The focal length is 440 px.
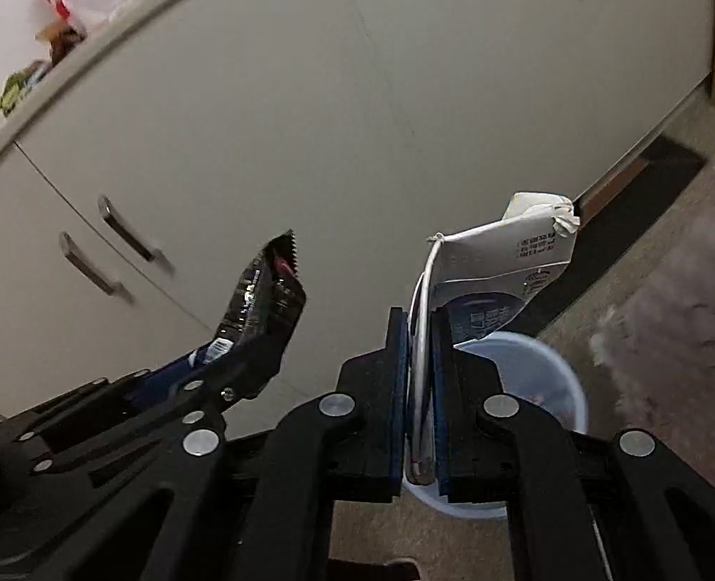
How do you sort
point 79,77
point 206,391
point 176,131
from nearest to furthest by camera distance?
1. point 206,391
2. point 79,77
3. point 176,131

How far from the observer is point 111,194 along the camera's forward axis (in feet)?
1.355

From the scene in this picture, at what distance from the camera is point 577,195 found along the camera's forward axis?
0.807 m

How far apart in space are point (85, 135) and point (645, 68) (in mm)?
948

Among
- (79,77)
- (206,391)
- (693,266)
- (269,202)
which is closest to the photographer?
(206,391)

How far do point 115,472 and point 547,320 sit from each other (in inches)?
32.48

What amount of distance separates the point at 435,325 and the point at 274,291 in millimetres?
97

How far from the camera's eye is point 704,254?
182mm

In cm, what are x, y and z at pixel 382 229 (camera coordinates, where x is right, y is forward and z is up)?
(3.6, 62.5, 8.8)

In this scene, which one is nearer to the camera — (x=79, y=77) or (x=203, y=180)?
(x=79, y=77)

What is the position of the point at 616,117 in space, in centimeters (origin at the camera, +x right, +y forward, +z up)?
(51.0, 70.6, 33.0)

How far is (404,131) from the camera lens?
0.529 metres

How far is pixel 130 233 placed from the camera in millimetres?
441

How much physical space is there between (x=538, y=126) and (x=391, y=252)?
31.6 cm

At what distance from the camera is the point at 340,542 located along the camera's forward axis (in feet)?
2.480

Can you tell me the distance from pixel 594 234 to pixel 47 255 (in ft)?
3.185

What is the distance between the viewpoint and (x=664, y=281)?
0.242 m

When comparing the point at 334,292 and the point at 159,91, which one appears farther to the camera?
the point at 334,292

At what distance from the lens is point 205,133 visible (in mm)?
420

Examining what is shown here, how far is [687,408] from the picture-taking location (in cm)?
26.6

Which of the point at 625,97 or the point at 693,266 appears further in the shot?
the point at 625,97

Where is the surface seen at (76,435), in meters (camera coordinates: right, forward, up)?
(-0.116, 0.147, -0.065)

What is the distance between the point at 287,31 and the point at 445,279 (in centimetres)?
37.5
